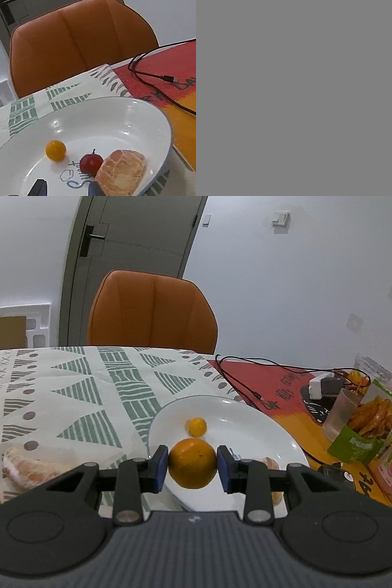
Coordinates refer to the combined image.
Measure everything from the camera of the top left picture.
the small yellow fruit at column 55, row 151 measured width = 2 cm
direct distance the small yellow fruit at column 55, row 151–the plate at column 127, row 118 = 9 cm
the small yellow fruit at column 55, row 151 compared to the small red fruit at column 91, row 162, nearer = the small red fruit
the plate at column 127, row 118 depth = 28 cm
